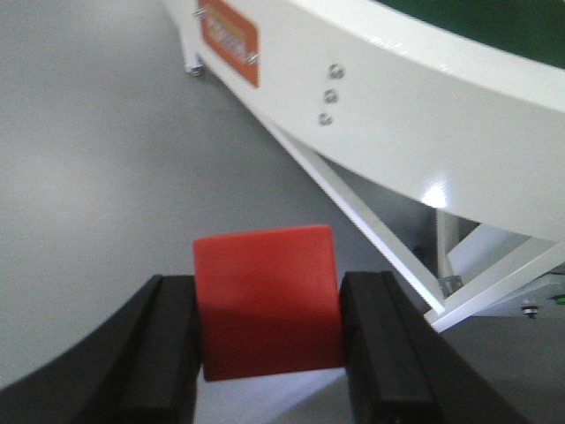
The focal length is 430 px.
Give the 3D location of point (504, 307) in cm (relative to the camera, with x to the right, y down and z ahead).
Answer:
(42.6, 21.0, 80.8)

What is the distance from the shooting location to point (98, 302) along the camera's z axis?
108.0 centimetres

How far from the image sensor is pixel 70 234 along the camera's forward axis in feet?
3.825

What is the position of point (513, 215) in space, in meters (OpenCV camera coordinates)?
(0.281, 0.026, 0.514)

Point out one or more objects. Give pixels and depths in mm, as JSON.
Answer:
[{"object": "red cube", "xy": [267, 308], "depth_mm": 105}]

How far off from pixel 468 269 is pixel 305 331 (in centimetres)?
89.4

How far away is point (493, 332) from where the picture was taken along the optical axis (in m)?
1.098

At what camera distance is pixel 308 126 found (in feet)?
1.964

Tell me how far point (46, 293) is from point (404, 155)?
0.953 meters

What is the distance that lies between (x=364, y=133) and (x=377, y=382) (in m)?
0.482

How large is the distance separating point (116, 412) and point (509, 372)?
1.165m

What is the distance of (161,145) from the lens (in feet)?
4.344

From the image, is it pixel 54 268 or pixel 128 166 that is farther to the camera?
pixel 128 166

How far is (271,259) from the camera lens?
0.106 m

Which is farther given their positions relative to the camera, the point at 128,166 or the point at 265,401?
the point at 128,166

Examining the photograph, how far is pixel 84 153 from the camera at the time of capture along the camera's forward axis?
130.0cm

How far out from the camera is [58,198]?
1.218 meters

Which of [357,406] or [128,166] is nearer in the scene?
[357,406]
